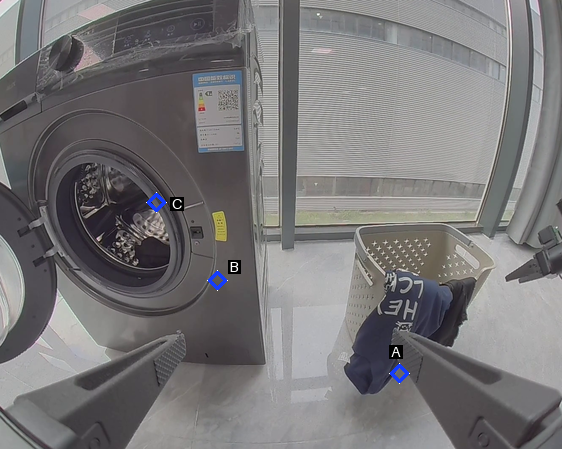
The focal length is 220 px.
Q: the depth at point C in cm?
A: From the viewpoint of this photo, point C is 33.8 centimetres away.
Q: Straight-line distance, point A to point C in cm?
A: The Euclidean distance from point A to point C measures 77.5 centimetres.
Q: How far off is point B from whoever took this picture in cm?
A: Point B sits 41.4 centimetres from the camera.
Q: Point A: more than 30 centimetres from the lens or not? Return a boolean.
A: True
